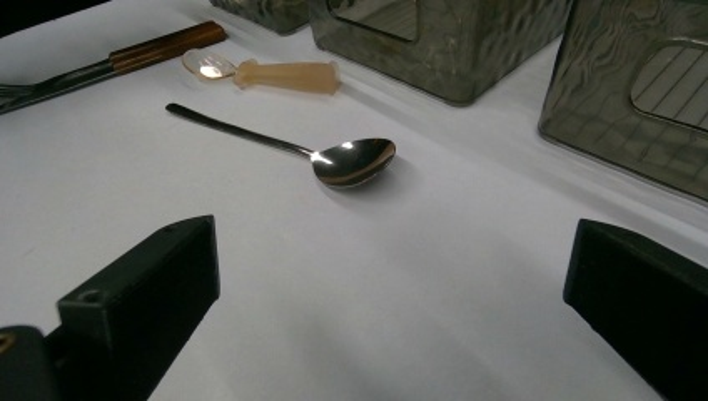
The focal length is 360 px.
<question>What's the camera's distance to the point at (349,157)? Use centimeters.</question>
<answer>18cm</answer>
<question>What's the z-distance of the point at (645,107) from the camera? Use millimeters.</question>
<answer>197mm</answer>
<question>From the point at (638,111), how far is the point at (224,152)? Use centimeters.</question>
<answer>21cm</answer>
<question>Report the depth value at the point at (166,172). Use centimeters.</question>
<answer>22cm</answer>
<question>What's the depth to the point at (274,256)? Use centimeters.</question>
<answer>16cm</answer>
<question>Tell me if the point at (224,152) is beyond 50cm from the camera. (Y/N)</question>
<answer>N</answer>
